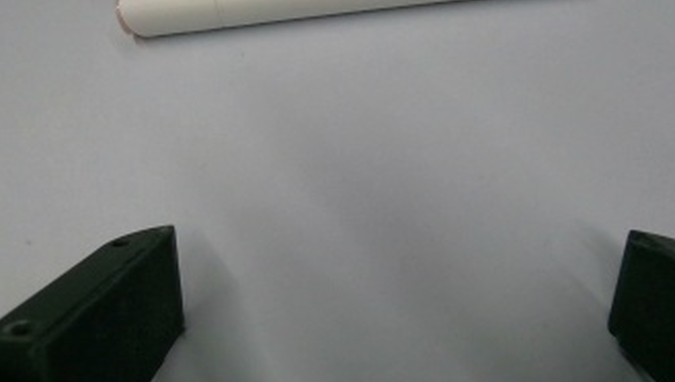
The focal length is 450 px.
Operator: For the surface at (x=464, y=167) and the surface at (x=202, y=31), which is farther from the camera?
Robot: Probably the surface at (x=202, y=31).
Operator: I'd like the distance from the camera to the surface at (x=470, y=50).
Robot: About 13.2 centimetres from the camera.
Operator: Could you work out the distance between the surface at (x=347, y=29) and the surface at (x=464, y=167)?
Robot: roughly 5.7 centimetres
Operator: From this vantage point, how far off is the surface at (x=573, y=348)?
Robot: Close to 9.2 centimetres.
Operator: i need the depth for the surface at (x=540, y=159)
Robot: Looks like 11.4 centimetres.
